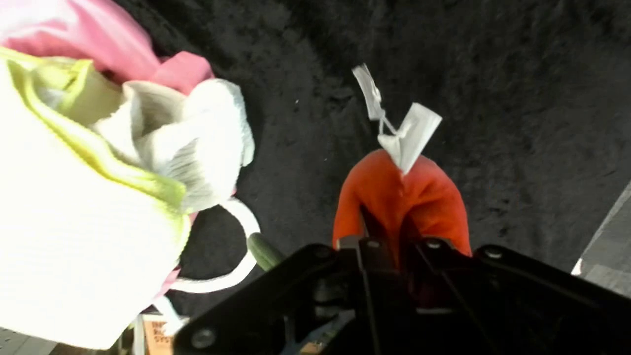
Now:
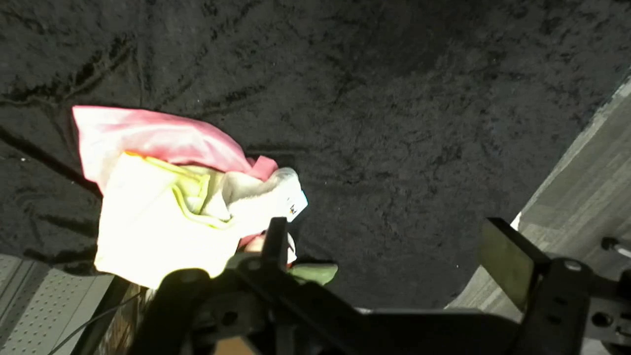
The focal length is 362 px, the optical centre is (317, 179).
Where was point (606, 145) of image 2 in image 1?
out of view
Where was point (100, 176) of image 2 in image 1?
out of view
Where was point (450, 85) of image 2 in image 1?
out of view
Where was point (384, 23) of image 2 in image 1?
out of view
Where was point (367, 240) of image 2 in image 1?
hidden
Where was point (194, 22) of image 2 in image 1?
out of view
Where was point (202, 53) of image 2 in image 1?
out of view
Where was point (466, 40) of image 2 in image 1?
out of view
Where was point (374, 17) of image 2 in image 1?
out of view
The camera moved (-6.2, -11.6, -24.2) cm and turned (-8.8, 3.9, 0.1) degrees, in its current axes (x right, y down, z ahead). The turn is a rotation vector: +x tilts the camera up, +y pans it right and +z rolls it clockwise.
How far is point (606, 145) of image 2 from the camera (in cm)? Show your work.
Same point in image 1: out of view, so can't triangulate
Estimated depth ~ 152.7 cm
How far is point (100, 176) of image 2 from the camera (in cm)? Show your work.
Same point in image 1: out of view, so can't triangulate
Estimated depth ~ 49.0 cm
